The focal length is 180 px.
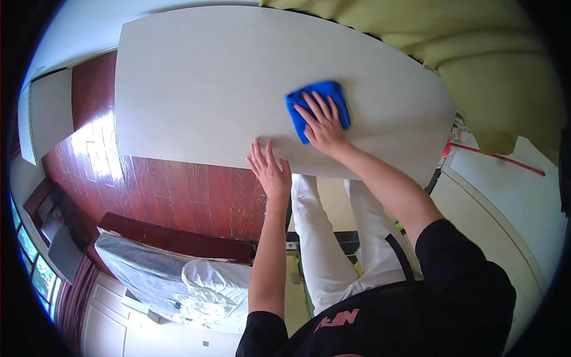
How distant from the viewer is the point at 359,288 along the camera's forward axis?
396mm

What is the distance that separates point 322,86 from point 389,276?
0.525 metres

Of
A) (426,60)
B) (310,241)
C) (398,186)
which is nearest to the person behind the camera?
(398,186)

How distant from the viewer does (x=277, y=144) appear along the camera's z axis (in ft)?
1.654

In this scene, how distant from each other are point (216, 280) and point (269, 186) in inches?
36.89

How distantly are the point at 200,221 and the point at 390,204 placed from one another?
129.9 cm

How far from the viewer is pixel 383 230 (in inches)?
20.37

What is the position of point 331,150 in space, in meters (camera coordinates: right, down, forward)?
(0.100, -0.050, 0.456)

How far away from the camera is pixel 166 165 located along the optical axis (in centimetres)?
97.1

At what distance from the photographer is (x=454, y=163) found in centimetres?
118.7

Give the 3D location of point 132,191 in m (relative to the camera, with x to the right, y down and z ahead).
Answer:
(-1.242, 0.160, 1.023)

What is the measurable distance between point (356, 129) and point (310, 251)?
39.5 cm

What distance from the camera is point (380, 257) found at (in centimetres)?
45.8

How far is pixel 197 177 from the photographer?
1.051m

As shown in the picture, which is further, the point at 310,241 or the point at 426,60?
the point at 310,241

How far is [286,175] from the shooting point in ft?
1.556

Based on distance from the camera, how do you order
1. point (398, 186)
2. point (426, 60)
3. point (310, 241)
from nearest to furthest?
point (398, 186) → point (426, 60) → point (310, 241)

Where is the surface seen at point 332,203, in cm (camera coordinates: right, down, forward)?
(24.8, 19.7, 108.8)

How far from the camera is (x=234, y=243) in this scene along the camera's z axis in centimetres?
130.1

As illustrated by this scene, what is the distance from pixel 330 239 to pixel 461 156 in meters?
1.513

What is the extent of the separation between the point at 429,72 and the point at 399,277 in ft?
2.083
